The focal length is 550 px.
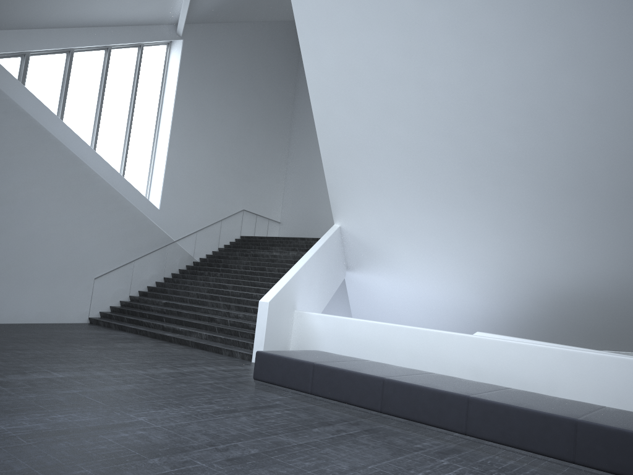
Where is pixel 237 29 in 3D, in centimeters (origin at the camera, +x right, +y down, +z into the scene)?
(-311, -821, 2163)

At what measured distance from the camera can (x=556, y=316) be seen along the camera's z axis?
13.2 m

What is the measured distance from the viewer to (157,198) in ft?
59.5

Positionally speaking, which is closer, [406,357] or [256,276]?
[406,357]

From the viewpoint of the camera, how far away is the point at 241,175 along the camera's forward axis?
73.9ft

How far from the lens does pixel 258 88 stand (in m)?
23.3

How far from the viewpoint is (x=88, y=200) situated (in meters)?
15.3

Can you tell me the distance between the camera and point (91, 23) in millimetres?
14788

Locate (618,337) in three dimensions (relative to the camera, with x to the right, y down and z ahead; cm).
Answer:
(677, 224, 1229)

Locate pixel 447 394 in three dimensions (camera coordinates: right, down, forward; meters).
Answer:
(1.53, 1.84, 6.43)

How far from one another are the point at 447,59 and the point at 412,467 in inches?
299

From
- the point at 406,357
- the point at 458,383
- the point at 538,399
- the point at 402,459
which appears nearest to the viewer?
the point at 402,459

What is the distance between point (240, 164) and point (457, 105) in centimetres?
1305

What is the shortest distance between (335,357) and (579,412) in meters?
3.70

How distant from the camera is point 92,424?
5.47 meters

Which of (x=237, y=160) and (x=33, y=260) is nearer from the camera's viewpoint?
(x=33, y=260)

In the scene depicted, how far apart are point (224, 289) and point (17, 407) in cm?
1073

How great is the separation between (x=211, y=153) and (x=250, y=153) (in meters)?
2.88

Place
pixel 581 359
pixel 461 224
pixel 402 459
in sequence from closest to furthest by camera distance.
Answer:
pixel 402 459
pixel 581 359
pixel 461 224

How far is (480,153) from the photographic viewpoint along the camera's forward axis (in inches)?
443

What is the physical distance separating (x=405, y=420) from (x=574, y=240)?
21.3ft

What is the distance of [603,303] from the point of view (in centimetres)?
1187
